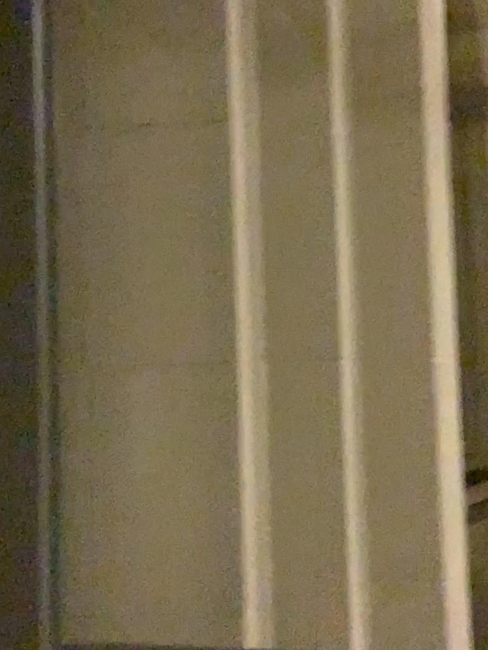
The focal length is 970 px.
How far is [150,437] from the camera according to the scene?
2.05 meters

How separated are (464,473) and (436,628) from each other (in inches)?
14.2

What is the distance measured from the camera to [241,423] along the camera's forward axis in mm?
2020

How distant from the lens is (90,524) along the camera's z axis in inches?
78.6

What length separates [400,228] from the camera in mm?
2252

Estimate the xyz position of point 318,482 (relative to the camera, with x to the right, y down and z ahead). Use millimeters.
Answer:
(161, 340, 2091)

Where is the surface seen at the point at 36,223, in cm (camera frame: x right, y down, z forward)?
(-41, -20, 193)

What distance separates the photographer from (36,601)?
187 cm

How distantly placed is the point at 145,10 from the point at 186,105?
23cm

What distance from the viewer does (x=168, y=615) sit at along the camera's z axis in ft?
6.57

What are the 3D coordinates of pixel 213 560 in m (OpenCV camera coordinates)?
(-0.06, 0.48, 2.00)

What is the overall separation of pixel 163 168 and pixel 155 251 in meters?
0.18

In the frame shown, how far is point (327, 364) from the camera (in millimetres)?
2113

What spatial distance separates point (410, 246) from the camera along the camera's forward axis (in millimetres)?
2252

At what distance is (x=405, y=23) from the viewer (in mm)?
2255
